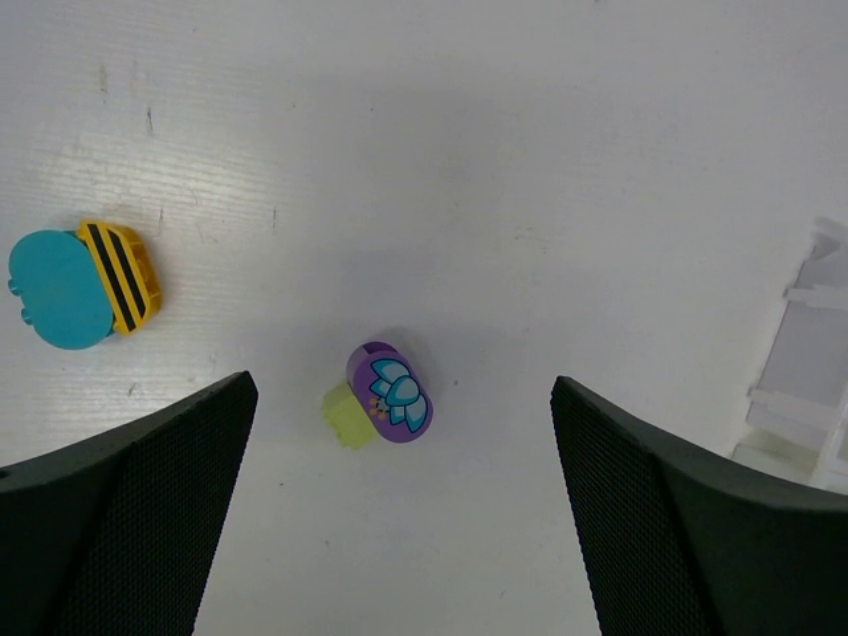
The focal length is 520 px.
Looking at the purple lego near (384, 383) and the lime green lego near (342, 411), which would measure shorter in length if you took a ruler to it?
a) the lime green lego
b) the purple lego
a)
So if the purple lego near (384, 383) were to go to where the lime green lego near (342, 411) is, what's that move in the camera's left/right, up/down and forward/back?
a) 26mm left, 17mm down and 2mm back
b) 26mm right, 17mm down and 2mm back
a)
